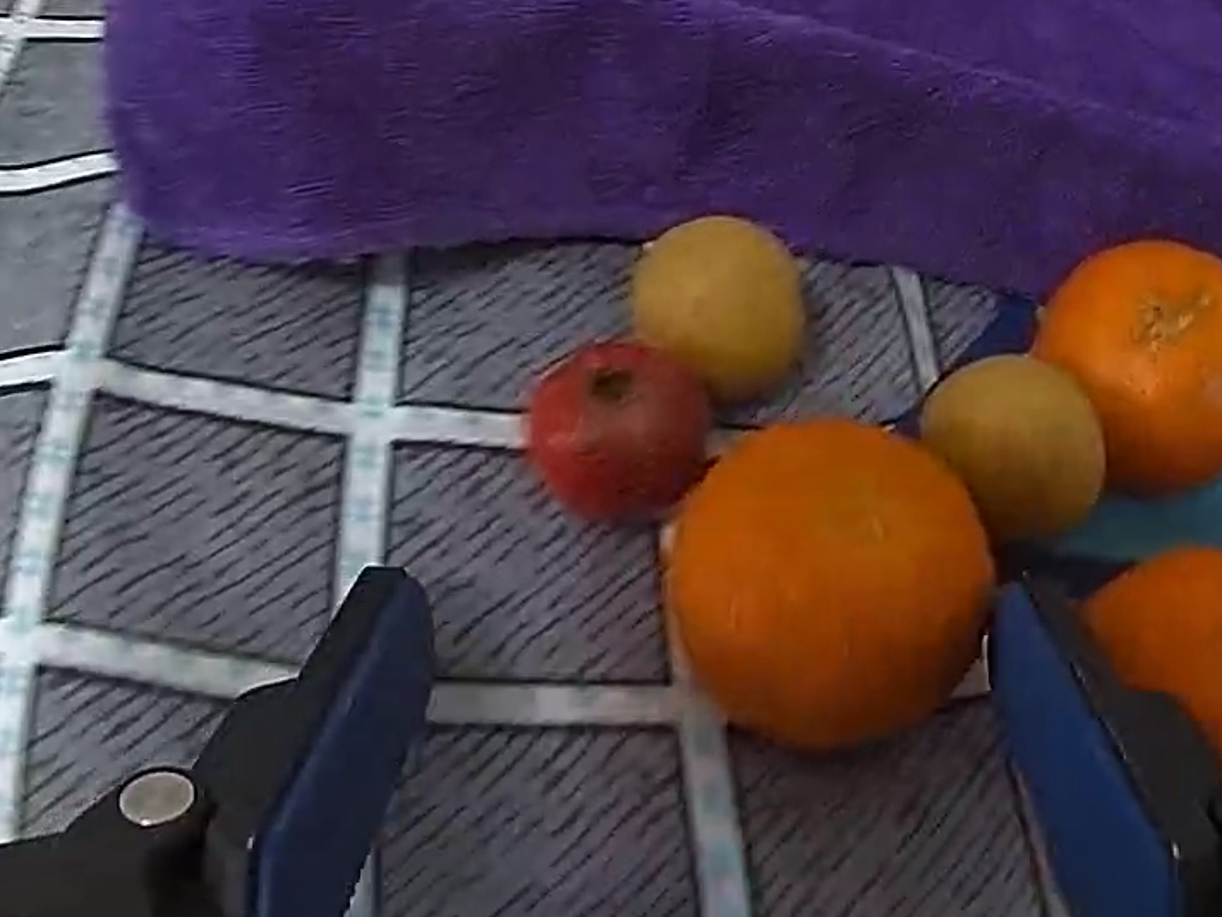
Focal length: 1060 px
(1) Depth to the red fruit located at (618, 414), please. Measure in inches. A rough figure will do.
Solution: 5 in
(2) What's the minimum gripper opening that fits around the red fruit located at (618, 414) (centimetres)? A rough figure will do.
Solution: 2 cm
